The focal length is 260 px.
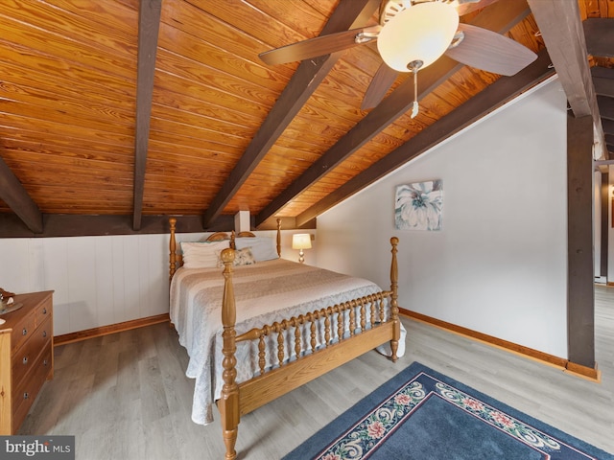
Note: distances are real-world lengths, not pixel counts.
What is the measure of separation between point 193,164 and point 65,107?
102cm

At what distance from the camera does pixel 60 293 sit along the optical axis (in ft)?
9.21

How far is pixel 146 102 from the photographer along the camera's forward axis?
1.63 metres

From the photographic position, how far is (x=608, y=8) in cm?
159

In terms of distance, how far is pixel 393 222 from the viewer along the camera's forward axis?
3.72 m

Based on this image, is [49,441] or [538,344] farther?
[538,344]

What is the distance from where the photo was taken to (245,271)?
305cm

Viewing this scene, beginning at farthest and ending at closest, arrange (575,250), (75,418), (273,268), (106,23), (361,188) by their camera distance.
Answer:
(361,188) → (273,268) → (575,250) → (75,418) → (106,23)

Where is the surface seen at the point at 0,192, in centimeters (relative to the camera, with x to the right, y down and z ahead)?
(-243, -30, 203)

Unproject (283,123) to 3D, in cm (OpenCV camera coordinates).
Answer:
(-19, -87, 207)

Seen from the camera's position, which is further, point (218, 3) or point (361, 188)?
point (361, 188)

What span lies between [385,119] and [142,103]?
76.0 inches

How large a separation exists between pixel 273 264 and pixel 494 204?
2690 millimetres

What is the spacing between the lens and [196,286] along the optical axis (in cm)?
238

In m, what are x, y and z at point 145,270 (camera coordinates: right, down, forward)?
(-2.09, 0.53, 3.31)

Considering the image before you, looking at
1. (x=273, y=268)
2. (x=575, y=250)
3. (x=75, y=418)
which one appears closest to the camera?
(x=75, y=418)

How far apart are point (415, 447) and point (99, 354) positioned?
2.92 m

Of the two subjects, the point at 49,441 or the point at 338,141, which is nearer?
the point at 49,441

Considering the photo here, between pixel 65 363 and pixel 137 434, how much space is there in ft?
4.62

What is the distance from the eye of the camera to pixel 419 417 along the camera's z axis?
177 centimetres

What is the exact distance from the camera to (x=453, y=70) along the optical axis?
6.03 feet

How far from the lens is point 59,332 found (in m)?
2.80

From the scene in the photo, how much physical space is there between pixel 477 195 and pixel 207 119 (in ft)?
9.43
